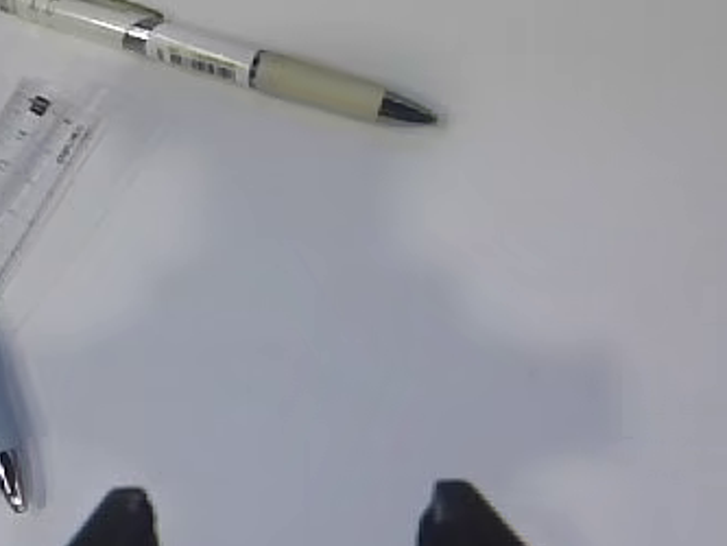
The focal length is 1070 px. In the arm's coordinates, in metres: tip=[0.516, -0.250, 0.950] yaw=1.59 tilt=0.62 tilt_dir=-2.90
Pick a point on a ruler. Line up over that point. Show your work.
Ruler: pixel (29, 158)
Going straight down, the gripper lands at: (360, 492)
Error right in the picture ≈ -0.097 m
Error up in the picture ≈ 0.099 m
Picture right, in the arm's axes = (cos(yaw), sin(yaw)) = (cos(1.59), sin(1.59)) = (-0.019, 1.000)
Picture up, in the arm's axes = (-sin(yaw), cos(yaw)) = (-1.000, -0.019)
Move = error right × picture right + error up × picture up = -0.097 × (-0.019, 1.000) + 0.099 × (-1.000, -0.019) = (-0.097, -0.099) m
Goal = tip + move = (0.516, -0.250) + (-0.097, -0.099) = (0.419, -0.349) m
Length of the move = √((-0.097)² + (-0.099)²) = 0.139 m
Lined up before the move (within 0.02 m)? 0.139 ≥ 0.02, so no
